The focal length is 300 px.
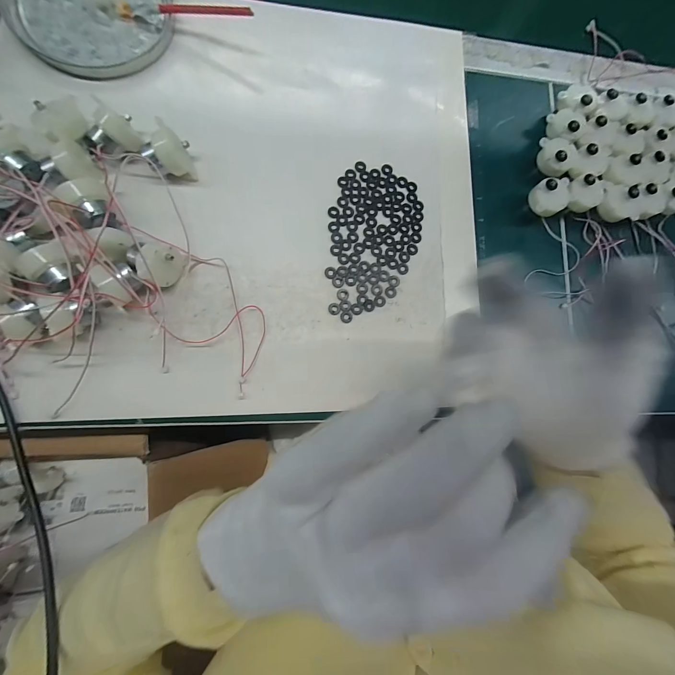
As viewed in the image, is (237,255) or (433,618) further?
(237,255)

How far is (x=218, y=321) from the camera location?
0.804 feet

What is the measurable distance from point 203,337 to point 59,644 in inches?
7.87

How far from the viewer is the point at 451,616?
0.316 feet

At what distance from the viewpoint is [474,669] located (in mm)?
149

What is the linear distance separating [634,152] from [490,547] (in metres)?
0.388

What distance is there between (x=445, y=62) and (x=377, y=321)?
0.900 feet

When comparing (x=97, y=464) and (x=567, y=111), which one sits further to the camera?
(x=97, y=464)

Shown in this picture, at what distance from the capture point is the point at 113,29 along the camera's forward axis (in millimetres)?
258

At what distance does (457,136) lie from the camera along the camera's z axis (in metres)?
0.296

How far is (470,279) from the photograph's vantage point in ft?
0.906

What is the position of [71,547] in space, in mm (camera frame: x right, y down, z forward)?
(-295, 232, 328)

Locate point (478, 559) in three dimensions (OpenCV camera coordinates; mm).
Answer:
(45, 72, 95)

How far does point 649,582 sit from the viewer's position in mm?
222

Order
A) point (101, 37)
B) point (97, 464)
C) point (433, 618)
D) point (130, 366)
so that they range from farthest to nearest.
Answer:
point (97, 464) → point (101, 37) → point (130, 366) → point (433, 618)

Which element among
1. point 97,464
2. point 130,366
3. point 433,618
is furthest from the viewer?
point 97,464

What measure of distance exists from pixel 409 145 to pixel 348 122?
6.2cm

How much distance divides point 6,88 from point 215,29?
17.6 cm

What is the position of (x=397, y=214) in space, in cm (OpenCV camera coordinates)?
(5.6, -11.5, 27.7)

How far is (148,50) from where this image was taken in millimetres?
258

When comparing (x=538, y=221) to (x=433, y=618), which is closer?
(x=433, y=618)

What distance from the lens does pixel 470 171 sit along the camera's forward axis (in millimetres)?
292

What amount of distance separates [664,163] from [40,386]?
0.584 meters
